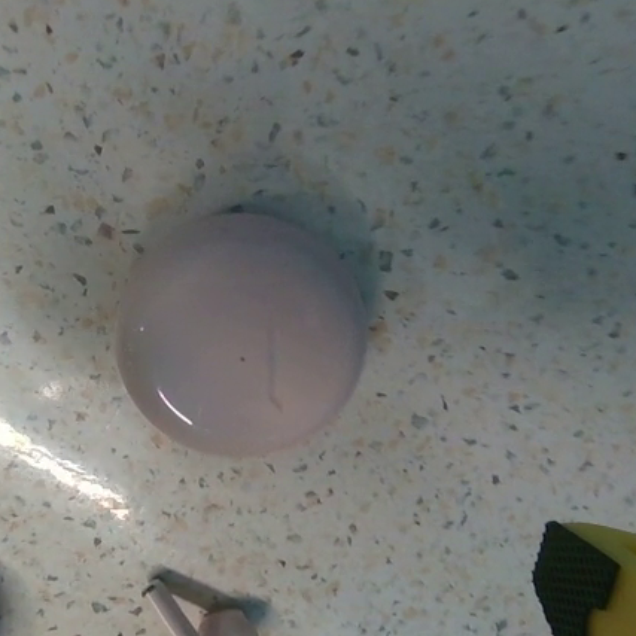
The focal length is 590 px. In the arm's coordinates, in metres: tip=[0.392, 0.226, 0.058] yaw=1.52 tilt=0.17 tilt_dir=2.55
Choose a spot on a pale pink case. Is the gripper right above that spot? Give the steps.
Pale pink case: pixel (243, 334)
Going straight down, the gripper lands at: (245, 461)
Error right in the picture ≈ 0.001 m
Error up in the picture ≈ 0.028 m
Picture right, in the arm's axes = (cos(yaw), sin(yaw)) = (cos(1.52), sin(1.52)) = (0.051, 0.999)
Picture up, in the arm's axes = (-sin(yaw), cos(yaw)) = (-0.999, 0.051)
Move = error right × picture right + error up × picture up = 0.001 × (0.051, 0.999) + 0.028 × (-0.999, 0.051) = (-0.028, 0.002) m
Target = tip + move = (0.392, 0.226) + (-0.028, 0.002) = (0.364, 0.228) m
Distance to move = √((-0.028)² + 0.002²) = 0.028 m
Lined up (within 0.02 m)? 0.028 ≥ 0.02, so no
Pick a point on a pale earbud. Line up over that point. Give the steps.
Pale earbud: pixel (206, 627)
Going straight down, the gripper lands at: (245, 461)
Error right in the picture ≈ -0.009 m
Error up in the picture ≈ -0.056 m
Picture right, in the arm's axes = (cos(yaw), sin(yaw)) = (cos(1.52), sin(1.52)) = (0.051, 0.999)
Picture up, in the arm's axes = (-sin(yaw), cos(yaw)) = (-0.999, 0.051)
Move = error right × picture right + error up × picture up = -0.009 × (0.051, 0.999) + (-0.056) × (-0.999, 0.051) = (0.055, -0.012) m
Target = tip + move = (0.392, 0.226) + (0.055, -0.012) = (0.447, 0.214) m
Distance to move = √(0.055² + (-0.012)²) = 0.056 m
Lined up to begin with (within 0.02 m)? 0.056 ≥ 0.02, so no
